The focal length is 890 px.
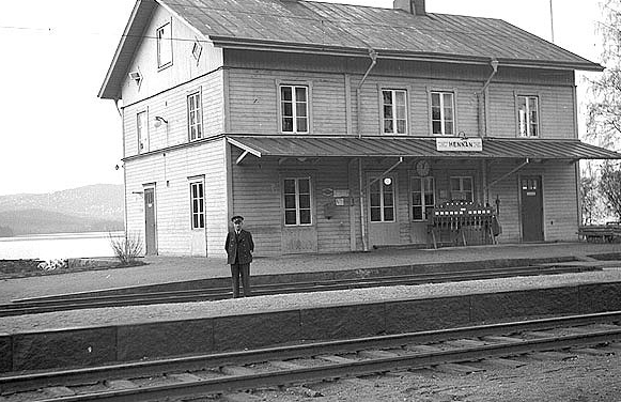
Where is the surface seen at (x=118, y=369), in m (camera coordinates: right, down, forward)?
(-2.02, 1.76, 9.31)

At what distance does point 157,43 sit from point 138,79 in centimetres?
220

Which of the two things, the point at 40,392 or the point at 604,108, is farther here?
the point at 604,108

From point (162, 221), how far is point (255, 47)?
306 inches

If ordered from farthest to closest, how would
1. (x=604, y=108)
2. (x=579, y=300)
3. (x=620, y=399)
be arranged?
(x=604, y=108) > (x=579, y=300) > (x=620, y=399)

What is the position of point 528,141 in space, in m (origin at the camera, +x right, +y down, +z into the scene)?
(7.56, -2.06, 31.00)

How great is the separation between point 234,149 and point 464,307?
536 inches

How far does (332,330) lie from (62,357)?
360 cm

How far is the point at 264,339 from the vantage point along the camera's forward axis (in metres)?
11.4

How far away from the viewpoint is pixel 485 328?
11932 millimetres

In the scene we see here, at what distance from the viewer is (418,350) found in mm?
10873

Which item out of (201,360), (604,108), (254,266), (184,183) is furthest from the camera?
(604,108)

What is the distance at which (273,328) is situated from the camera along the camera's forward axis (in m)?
11.5

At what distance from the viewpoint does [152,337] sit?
1072cm

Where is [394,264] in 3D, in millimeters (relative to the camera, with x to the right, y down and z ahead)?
(2167, 1633, 22885)

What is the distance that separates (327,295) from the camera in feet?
48.9

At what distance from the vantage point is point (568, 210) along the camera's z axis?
106 feet

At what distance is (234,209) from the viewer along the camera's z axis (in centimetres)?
2560

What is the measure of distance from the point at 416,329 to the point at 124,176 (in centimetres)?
2276

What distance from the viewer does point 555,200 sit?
3192 cm

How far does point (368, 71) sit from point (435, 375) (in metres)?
18.8

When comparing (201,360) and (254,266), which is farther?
(254,266)

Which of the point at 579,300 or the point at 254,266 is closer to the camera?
the point at 579,300
